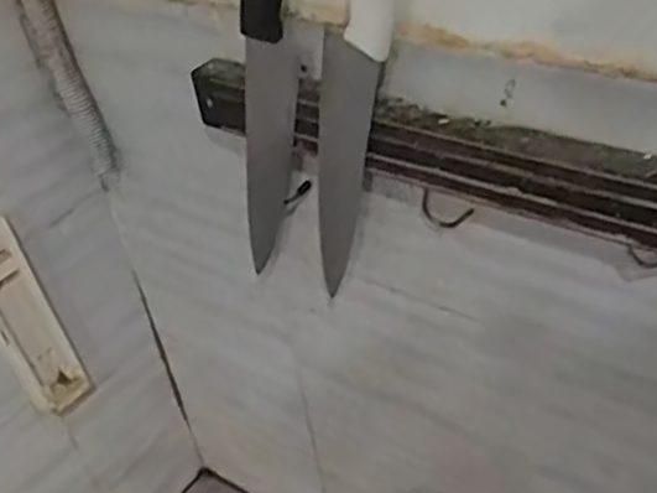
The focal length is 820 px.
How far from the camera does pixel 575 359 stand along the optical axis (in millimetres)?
493

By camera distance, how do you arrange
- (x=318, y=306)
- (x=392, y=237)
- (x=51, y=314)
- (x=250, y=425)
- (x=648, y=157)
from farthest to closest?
(x=250, y=425), (x=51, y=314), (x=318, y=306), (x=392, y=237), (x=648, y=157)

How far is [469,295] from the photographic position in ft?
1.690

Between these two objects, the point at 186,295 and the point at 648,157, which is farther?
the point at 186,295

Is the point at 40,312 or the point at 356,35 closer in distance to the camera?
the point at 356,35

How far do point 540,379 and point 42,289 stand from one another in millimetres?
404

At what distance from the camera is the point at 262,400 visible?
0.760m

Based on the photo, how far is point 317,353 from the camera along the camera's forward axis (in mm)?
663

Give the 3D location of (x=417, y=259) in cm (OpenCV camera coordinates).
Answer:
(5.7, 0.8, 52.3)

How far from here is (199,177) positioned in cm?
62.2

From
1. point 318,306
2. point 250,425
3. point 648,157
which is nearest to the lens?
point 648,157

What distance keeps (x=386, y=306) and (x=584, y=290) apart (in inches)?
6.21

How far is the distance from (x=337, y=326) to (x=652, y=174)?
310 millimetres

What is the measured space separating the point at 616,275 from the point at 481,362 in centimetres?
13.7

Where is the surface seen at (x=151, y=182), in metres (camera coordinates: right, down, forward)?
(-0.144, -0.052, 0.671)

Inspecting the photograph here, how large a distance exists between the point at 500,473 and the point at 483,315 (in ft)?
0.512

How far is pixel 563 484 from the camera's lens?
559mm

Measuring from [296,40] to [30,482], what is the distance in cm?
48.6

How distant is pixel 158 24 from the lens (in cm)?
55.2

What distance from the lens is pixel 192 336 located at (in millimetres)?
768

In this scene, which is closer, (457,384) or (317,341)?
(457,384)

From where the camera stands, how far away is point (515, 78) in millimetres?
403

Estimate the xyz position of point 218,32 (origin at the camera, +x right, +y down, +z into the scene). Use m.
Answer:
(-0.068, -0.133, 0.511)
